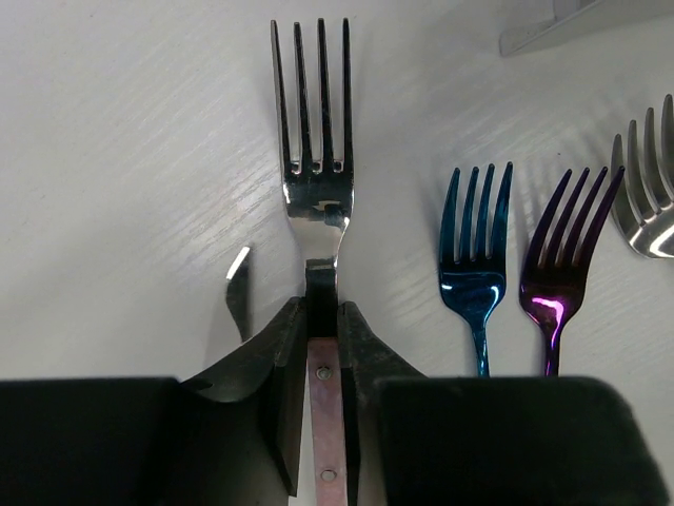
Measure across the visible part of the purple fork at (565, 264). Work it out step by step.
Real size ≈ 2.3 cm
Edge pixels: (527, 252), (586, 271)
Size in the image = sqrt((586 - 527)^2 + (271 - 252)^2) = 62 px
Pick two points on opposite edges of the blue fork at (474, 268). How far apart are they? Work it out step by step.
Real size ≈ 2.4 cm
Edge pixels: (438, 266), (504, 270)
Size in the image = sqrt((504 - 438)^2 + (270 - 266)^2) = 66 px
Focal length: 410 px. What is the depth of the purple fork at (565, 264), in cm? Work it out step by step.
Distance from the camera = focal length * real size / size in the image = 410 * 2.3 / 62 = 15.2 cm
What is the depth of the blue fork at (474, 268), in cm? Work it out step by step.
Distance from the camera = focal length * real size / size in the image = 410 * 2.4 / 66 = 14.9 cm
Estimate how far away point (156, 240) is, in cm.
14.5
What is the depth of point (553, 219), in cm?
14.3
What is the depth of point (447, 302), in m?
0.15
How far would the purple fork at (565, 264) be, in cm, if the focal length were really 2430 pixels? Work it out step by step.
Distance from the camera = focal length * real size / size in the image = 2430 * 2.3 / 62 = 90.1 cm
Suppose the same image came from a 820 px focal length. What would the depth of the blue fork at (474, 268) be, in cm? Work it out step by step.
Distance from the camera = focal length * real size / size in the image = 820 * 2.4 / 66 = 29.8 cm
